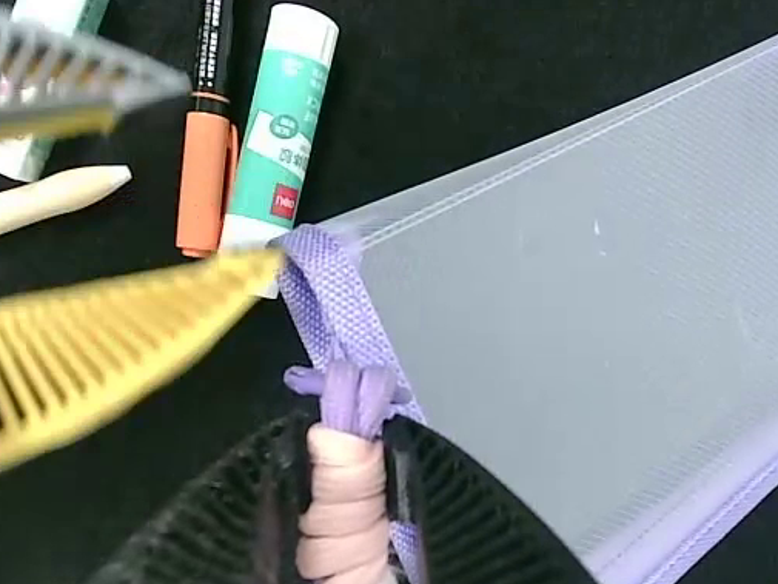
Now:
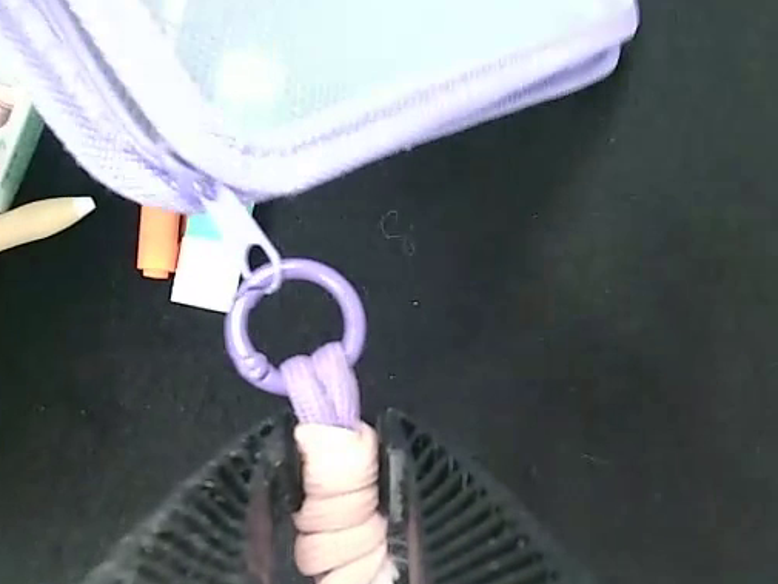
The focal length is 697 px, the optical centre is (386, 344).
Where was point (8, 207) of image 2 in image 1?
[38, 176]
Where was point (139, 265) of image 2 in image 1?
[178, 243]
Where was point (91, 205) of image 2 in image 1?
[127, 175]
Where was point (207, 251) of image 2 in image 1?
[249, 233]
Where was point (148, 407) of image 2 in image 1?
[184, 394]
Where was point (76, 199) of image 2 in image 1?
[110, 168]
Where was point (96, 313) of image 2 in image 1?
hidden
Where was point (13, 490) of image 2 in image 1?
[45, 474]
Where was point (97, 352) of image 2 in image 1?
hidden
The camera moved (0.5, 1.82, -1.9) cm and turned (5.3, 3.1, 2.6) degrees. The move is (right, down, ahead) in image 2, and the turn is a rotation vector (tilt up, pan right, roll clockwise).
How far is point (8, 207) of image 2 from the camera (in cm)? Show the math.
Match in image 1: (38, 176)
Lens distortion: small
Corrected for the turn = (38, 176) rotated by (-5.3, -3.1, -2.6) degrees = (-10, 256)
Parallax in y = 256 - 207 = 49 px
Pixels from centre = 256 - 344 = -88 px
Depth = (focal length × move down - pixels from centre × move ahead) / parallax = (697 × 1.82 - (-88) × (-1.9)) / 49 = (1268.54 - 167.2) / 49 = 1101.34 / 49 = 22.5 cm
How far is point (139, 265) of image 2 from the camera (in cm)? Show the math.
Match in image 1: (178, 243)
Lens distortion: small
Corrected for the turn = (178, 243) rotated by (-5.3, -3.1, -2.6) degrees = (135, 317)
Parallax in y = 317 - 265 = 52 px
Pixels from centre = 317 - 344 = -27 px
Depth = (focal length × move down - pixels from centre × move ahead) / parallax = (697 × 1.82 - (-27) × (-1.9)) / 52 = (1268.54 - 51.3) / 52 = 1217.24 / 52 = 23.4 cm
